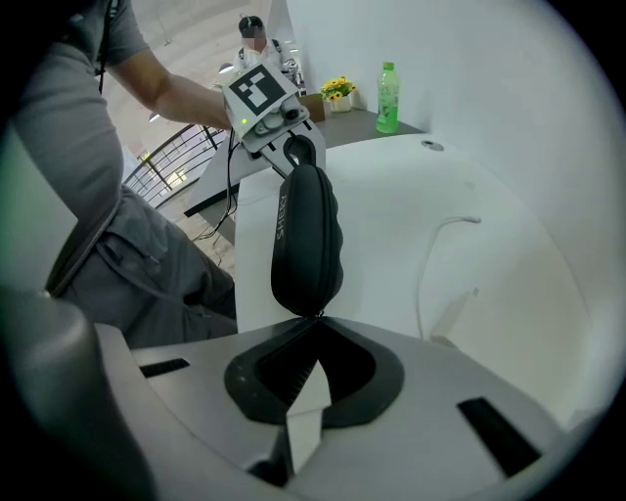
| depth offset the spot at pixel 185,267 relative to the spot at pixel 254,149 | 108 millimetres |
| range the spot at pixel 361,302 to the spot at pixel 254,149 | 240 millimetres |
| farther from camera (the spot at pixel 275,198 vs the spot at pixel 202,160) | The spot at pixel 202,160 |
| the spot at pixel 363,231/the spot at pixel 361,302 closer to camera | The spot at pixel 361,302 |
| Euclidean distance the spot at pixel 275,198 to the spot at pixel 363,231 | 168 millimetres |
